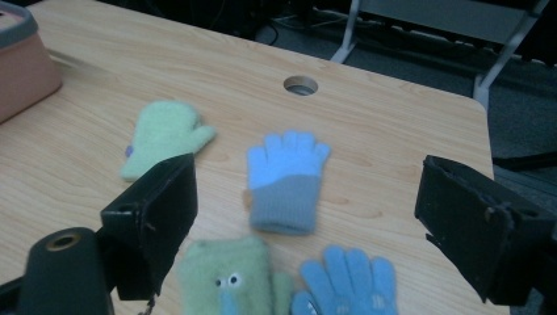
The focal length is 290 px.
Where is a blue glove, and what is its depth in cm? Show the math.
Location: (348, 281)
Edge pixels: (304, 280), (396, 280)
Span in the image = 396 - 304 = 92 px
Physical span ≈ 7.4 cm
Depth = focal length * physical span / span in the image = 290 * 7.4 / 92 = 23.3 cm
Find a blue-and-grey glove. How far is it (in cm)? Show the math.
Location: (285, 177)
Edge pixels: (247, 183), (319, 183)
Span in the image = 319 - 247 = 72 px
Physical span ≈ 7.1 cm
Depth = focal length * physical span / span in the image = 290 * 7.1 / 72 = 28.6 cm
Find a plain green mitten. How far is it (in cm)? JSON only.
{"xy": [163, 134], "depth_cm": 30.3}
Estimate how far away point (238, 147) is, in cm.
32.3
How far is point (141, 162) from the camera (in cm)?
28.0
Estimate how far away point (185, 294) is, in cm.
20.4
